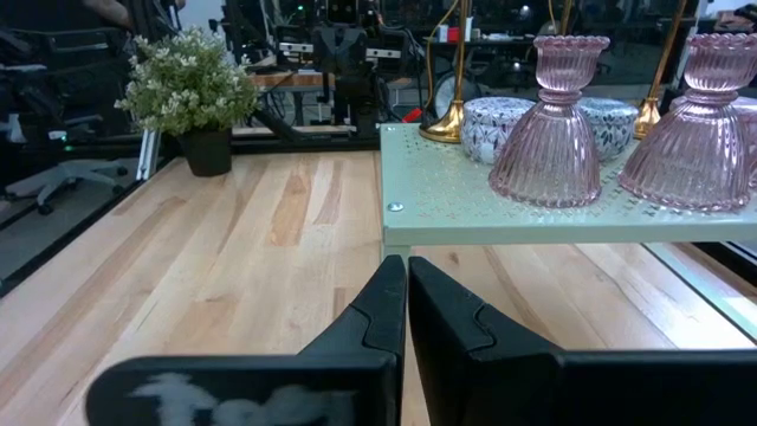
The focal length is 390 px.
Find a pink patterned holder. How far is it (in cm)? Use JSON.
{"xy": [545, 172], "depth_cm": 22.6}
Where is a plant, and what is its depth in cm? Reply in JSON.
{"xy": [191, 90], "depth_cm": 53.5}
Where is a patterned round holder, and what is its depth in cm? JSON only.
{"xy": [492, 116], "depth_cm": 27.1}
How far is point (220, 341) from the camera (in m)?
0.315
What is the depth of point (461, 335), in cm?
6.4
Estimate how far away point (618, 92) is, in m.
4.576
